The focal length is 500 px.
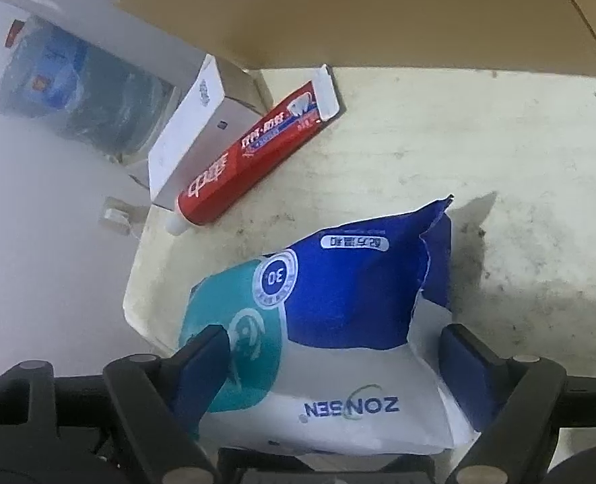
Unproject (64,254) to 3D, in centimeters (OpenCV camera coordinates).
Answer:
(-60.0, 4.1, 119.6)

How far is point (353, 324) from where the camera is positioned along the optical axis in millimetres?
120

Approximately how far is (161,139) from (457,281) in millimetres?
257

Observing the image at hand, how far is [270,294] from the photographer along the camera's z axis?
0.14 metres

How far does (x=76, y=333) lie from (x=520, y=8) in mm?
1346

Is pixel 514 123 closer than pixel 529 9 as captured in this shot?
No

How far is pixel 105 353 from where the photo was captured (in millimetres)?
1322

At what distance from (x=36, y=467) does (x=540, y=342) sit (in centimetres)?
14.4

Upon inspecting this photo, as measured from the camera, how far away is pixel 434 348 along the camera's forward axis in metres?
0.12

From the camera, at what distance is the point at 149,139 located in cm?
114.5

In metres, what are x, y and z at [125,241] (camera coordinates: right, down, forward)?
(-0.466, 0.003, 1.303)

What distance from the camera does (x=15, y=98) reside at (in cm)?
95.2

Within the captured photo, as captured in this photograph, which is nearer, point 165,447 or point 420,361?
point 165,447

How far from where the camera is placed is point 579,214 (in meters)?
0.15

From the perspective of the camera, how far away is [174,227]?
0.36 meters

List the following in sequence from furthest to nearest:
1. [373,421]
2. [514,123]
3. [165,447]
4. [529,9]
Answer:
[514,123] → [529,9] → [373,421] → [165,447]

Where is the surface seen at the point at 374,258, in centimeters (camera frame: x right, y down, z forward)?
(1.9, 0.4, 12.6)

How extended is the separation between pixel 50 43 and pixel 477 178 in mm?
1031

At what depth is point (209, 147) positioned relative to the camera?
0.32 meters

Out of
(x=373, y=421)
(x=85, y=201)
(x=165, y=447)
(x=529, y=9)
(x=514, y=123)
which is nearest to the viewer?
(x=165, y=447)

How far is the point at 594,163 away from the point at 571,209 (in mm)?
18

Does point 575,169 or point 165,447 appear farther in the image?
point 575,169
